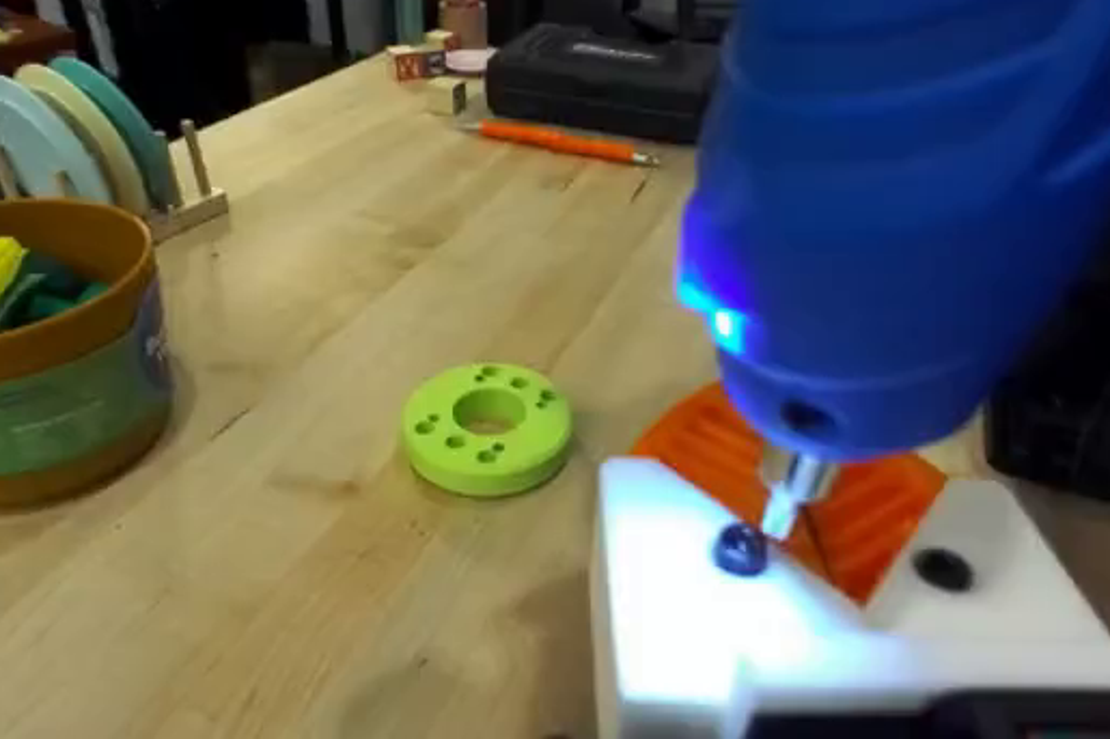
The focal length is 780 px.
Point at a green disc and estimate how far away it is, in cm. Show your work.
Position in the image: (490, 416)
Edge pixels: (401, 429), (570, 429)
Span in the image = 570 - 401 = 169 px
True span: about 8.5 cm
Distance = focal length * true span / span in the image = 780 * 8.5 / 169 = 39.2 cm
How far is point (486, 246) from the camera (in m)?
0.59
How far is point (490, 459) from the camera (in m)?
0.38
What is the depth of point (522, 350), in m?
0.49
